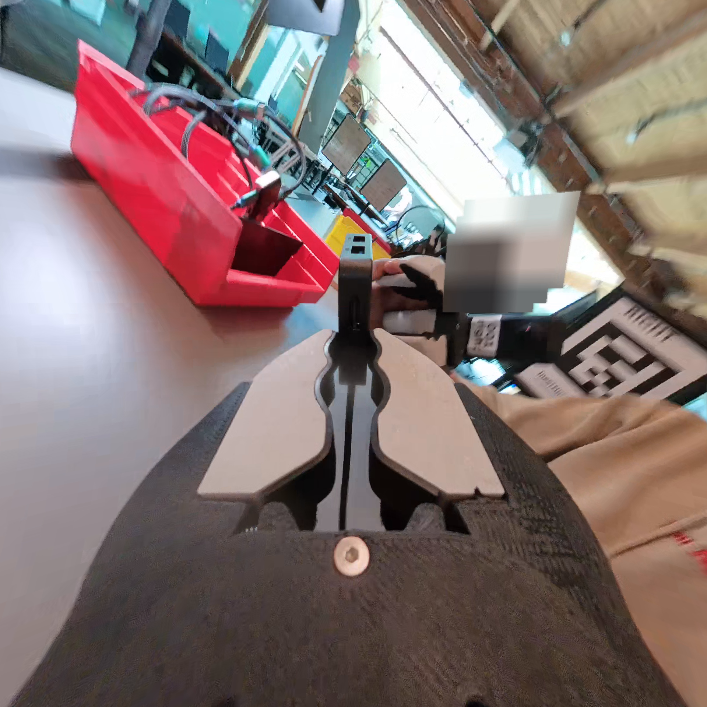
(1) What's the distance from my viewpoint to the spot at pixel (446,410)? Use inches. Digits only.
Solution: 3
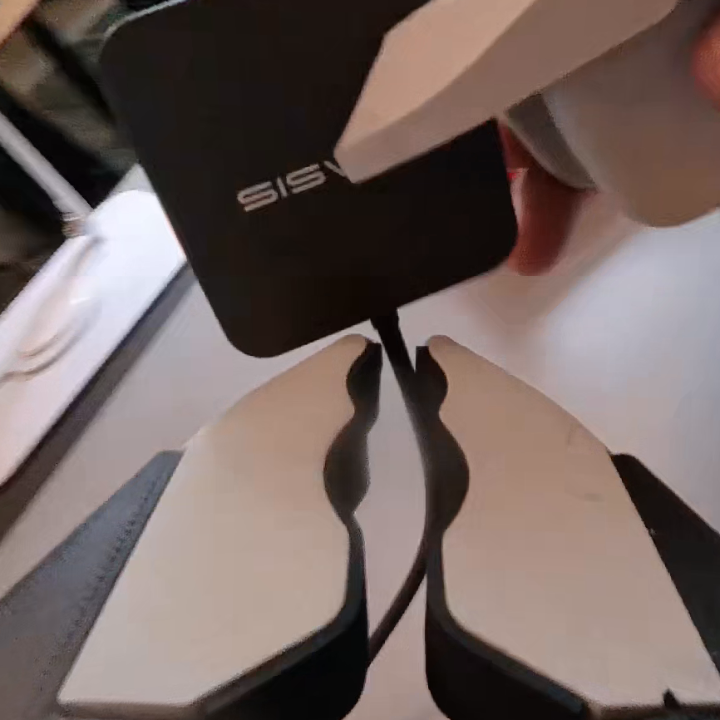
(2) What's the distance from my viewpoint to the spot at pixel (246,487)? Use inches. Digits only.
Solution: 4
